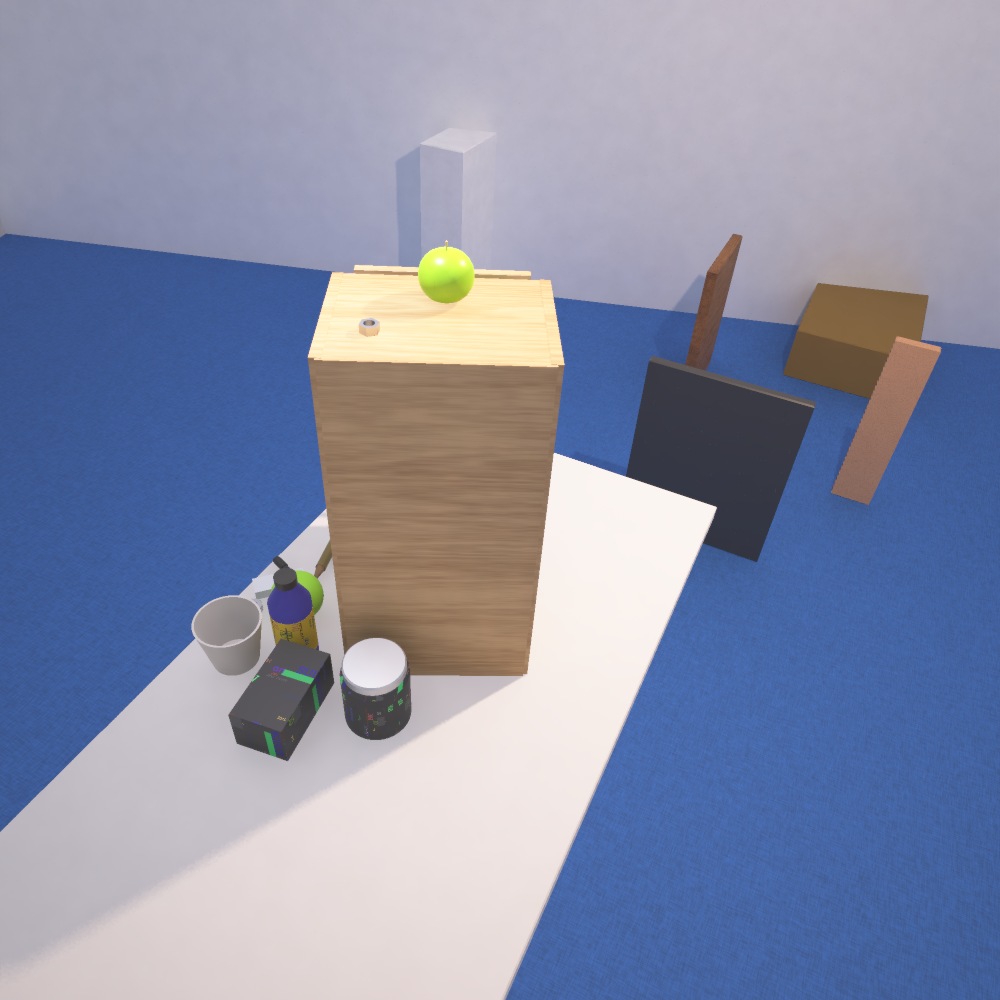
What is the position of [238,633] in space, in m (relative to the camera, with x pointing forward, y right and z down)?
(1.148, -0.374, 0.191)

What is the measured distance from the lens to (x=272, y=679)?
1031 millimetres

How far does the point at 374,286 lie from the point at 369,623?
428 mm

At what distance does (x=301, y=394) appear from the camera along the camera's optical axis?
3162mm

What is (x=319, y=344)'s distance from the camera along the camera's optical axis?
80.9cm

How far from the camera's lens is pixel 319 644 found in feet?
3.801

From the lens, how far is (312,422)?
3.027m

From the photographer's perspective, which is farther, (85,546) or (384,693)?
(85,546)

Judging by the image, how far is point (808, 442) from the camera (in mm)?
3092

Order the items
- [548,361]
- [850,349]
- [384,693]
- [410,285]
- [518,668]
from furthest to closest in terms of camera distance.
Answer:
1. [850,349]
2. [518,668]
3. [384,693]
4. [410,285]
5. [548,361]

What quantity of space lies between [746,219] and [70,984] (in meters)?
3.539

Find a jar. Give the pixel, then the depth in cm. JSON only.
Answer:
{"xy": [376, 688], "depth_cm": 97.5}

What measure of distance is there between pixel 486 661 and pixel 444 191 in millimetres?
2723

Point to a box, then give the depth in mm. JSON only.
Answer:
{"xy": [282, 699], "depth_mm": 1009}

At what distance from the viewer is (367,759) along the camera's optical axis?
102.5cm

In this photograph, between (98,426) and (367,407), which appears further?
(98,426)

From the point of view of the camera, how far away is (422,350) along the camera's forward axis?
0.811m

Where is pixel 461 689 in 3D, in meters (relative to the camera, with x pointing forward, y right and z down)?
(1.113, -0.053, 0.262)

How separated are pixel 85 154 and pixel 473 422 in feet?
12.539
